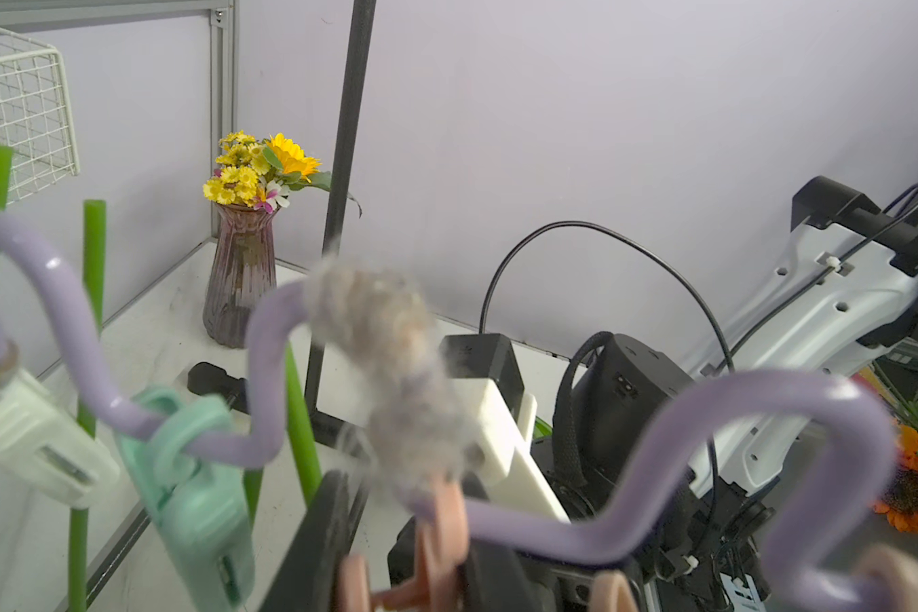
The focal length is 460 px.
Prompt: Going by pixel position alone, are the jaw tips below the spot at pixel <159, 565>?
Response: No.

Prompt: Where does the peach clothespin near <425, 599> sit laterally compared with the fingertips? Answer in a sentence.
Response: The side-to-side move that centers the gripper on the peach clothespin near <425, 599> is 0.4 cm to the right.

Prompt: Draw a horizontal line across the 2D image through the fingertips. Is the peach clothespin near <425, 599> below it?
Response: Yes.

